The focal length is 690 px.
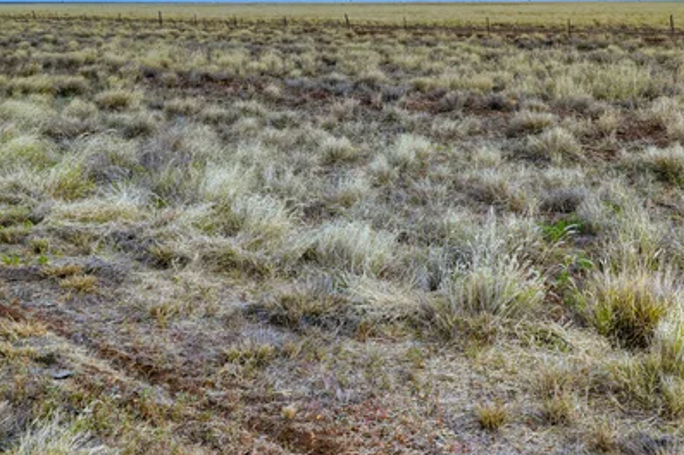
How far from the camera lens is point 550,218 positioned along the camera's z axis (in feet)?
24.1

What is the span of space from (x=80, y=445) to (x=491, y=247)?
10.3ft

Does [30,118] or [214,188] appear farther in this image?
[30,118]

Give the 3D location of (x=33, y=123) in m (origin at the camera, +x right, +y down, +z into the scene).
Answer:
(-5.30, -1.82, 12.50)

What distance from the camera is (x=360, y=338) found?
15.1 feet

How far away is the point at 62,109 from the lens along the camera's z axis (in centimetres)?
1471

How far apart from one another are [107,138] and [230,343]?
24.2 feet

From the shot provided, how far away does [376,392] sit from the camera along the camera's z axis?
3966 millimetres

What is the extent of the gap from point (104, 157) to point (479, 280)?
21.3 ft

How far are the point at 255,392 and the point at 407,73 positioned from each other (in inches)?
717

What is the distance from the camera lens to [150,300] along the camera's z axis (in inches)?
205

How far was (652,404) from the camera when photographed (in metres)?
3.62

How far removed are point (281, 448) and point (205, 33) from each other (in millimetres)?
42027

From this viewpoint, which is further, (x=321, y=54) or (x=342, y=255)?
(x=321, y=54)

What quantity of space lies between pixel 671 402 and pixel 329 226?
3.45 meters

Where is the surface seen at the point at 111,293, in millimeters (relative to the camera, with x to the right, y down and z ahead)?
(-1703, 488, 5376)

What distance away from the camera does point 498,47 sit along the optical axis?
2965cm

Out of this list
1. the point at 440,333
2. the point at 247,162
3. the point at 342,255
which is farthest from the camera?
the point at 247,162

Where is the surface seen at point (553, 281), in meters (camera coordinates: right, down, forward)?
(1.73, 0.45, 5.53)

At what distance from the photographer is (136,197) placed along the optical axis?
7.56 meters

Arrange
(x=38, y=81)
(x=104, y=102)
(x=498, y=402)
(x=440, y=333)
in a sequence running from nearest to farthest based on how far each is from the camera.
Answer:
(x=498, y=402), (x=440, y=333), (x=104, y=102), (x=38, y=81)

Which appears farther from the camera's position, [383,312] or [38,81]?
[38,81]
